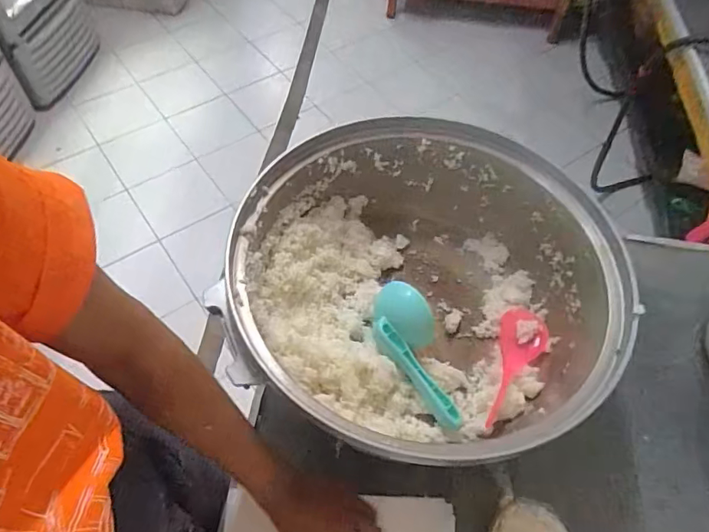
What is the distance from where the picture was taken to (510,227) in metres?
0.787

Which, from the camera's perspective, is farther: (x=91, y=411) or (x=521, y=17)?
(x=521, y=17)

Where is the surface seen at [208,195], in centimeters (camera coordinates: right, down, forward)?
(-56.8, -27.3, 192.4)

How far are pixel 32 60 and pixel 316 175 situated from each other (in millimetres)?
1698

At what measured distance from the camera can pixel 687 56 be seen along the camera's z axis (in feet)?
4.220

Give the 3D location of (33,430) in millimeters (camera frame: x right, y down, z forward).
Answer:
(-203, 104, 308)

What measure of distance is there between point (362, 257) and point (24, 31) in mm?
1817

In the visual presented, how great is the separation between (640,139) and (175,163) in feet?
6.231

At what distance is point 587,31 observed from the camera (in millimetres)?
2203

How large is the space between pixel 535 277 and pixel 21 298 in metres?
0.673

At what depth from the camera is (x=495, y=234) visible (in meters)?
0.804

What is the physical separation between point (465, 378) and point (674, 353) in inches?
13.65

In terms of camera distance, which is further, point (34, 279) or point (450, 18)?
point (450, 18)

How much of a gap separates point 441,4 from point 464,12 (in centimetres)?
12.7

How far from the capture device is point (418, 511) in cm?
60.2

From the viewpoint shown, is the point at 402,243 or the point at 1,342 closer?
the point at 1,342

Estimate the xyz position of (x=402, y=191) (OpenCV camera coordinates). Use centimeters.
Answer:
(7.8, -12.1, 81.2)

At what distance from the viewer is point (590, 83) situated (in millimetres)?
2230

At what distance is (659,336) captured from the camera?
0.790m

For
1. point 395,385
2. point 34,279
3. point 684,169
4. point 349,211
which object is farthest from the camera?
point 684,169

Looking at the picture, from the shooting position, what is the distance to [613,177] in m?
2.141

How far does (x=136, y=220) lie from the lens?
72.49 inches

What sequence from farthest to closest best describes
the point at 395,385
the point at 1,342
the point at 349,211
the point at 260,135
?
the point at 260,135 > the point at 349,211 > the point at 395,385 > the point at 1,342
